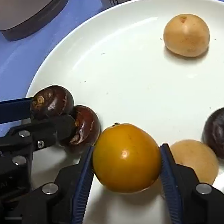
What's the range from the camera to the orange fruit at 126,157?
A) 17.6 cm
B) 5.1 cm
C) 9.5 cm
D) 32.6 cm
C)
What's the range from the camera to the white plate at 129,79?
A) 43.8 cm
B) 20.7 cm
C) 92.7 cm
B)
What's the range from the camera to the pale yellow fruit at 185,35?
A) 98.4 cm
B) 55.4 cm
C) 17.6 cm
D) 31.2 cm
C)
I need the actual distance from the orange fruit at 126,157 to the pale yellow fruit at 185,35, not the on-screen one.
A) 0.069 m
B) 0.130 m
B)
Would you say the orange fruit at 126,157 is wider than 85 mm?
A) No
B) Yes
A)
